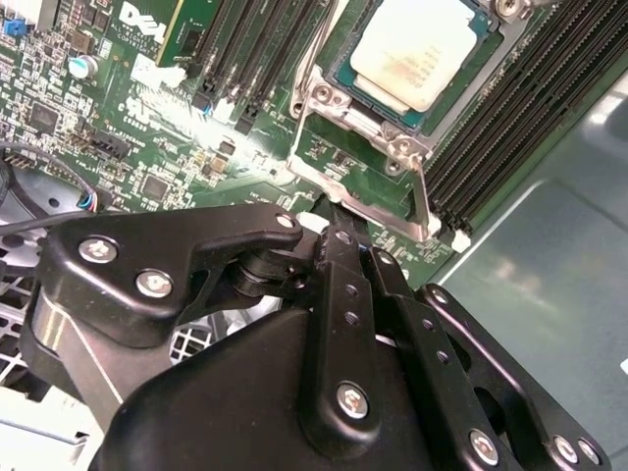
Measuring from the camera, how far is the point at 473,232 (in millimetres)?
216

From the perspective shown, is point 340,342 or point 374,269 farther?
point 374,269

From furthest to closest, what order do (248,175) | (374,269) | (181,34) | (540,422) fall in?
1. (248,175)
2. (181,34)
3. (374,269)
4. (540,422)

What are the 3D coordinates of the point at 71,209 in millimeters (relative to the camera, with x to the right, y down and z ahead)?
(-139, -14, 223)

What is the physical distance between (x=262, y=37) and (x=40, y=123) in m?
0.114

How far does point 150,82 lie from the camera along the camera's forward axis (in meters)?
0.176

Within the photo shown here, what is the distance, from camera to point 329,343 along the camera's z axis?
7.2 cm

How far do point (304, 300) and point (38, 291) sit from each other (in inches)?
2.18

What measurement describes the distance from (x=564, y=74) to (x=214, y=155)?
0.550ft

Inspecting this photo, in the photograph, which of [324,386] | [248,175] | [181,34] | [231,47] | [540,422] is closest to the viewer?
[324,386]

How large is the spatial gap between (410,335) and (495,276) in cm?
12.6

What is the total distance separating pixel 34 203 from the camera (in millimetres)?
203

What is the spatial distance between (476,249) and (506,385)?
0.130 meters

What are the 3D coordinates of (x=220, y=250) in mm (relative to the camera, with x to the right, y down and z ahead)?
(-22, 4, 93)

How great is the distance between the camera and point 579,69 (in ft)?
0.570

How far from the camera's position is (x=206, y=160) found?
0.196 meters

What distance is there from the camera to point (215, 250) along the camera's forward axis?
91mm

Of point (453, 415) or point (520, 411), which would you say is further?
point (520, 411)

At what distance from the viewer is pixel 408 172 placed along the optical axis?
7.88 inches

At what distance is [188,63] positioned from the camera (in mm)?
161

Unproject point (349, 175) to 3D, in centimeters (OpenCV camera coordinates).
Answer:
(1.9, -3.0, 20.0)

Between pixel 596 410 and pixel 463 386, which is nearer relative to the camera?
pixel 463 386

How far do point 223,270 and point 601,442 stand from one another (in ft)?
0.420
